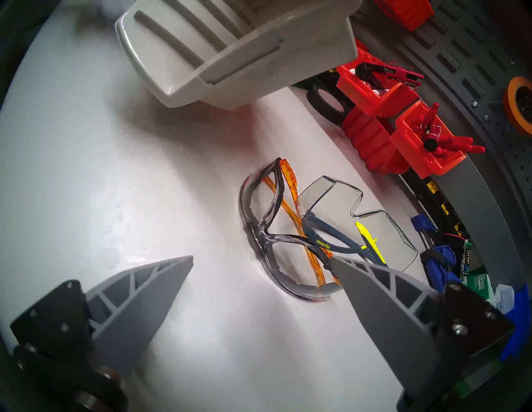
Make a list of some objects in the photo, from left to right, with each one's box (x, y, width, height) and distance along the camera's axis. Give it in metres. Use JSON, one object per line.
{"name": "black tape roll", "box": [307, 84, 43, 41], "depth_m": 0.430}
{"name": "red plastic bin", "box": [337, 49, 82, 69], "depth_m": 0.305}
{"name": "red plastic bin", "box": [342, 106, 68, 68], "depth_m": 0.391}
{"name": "red plastic bin", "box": [390, 100, 77, 79], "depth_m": 0.271}
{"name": "blue clamp", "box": [411, 214, 25, 18], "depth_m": 0.367}
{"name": "blue clamp", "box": [420, 245, 41, 48], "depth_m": 0.301}

